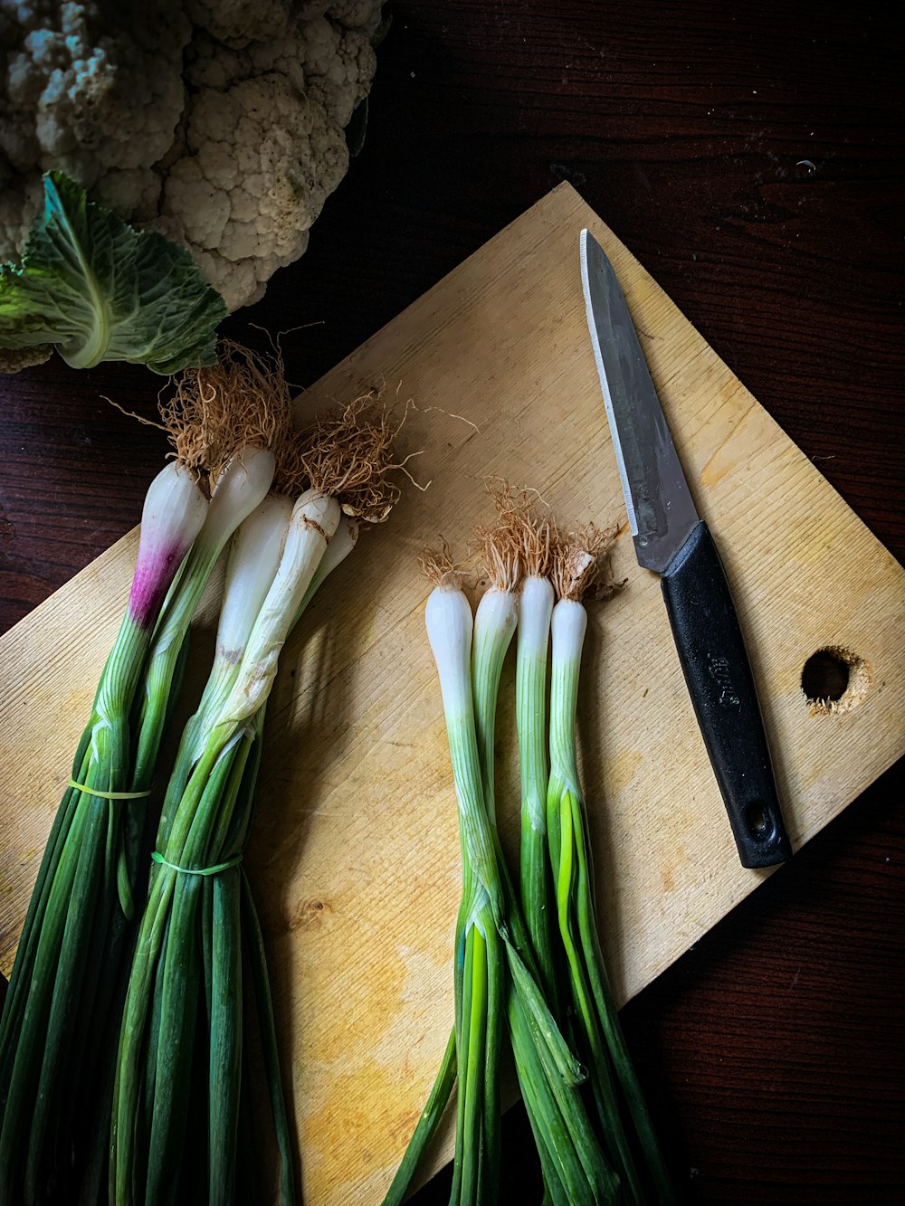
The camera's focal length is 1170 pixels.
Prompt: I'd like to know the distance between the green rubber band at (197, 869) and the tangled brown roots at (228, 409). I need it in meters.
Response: 0.147

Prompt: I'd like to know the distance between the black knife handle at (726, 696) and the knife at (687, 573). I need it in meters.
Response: 0.044

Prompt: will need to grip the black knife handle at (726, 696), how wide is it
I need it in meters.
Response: 0.021

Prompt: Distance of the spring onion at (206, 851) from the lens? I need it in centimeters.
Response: 36.2

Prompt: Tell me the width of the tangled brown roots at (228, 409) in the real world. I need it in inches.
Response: 1.7

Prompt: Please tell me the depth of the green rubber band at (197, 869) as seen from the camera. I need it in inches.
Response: 14.2

